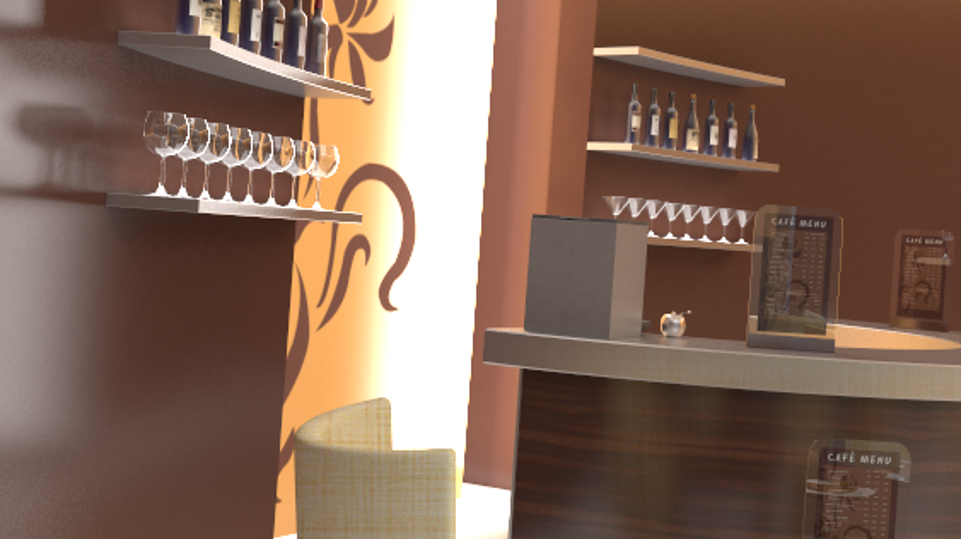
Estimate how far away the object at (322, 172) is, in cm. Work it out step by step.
Edges: (332, 144), (315, 207)
Real span: about 21.9 cm
Apparent span = sqrt((332 - 315)^2 + (207 - 144)^2) = 65 px
Focal length: about 1510 px
Depth = focal length * real span / apparent span = 1510 * 21.9 / 65 = 508.8 cm
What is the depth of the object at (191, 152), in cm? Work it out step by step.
Edges: (198, 117), (191, 196)
Real span: about 21.8 cm
Apparent span = sqrt((198 - 191)^2 + (196 - 117)^2) = 79 px
Depth = focal length * real span / apparent span = 1510 * 21.8 / 79 = 416.7 cm
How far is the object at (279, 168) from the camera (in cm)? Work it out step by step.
Edges: (284, 135), (271, 205)
Real span: about 22.5 cm
Apparent span = sqrt((284 - 271)^2 + (205 - 135)^2) = 71 px
Depth = focal length * real span / apparent span = 1510 * 22.5 / 71 = 478.5 cm
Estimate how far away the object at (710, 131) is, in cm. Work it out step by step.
Edges: (714, 100), (710, 155)
Real span: about 28.1 cm
Apparent span = sqrt((714 - 710)^2 + (155 - 100)^2) = 55 px
Depth = focal length * real span / apparent span = 1510 * 28.1 / 55 = 771.5 cm
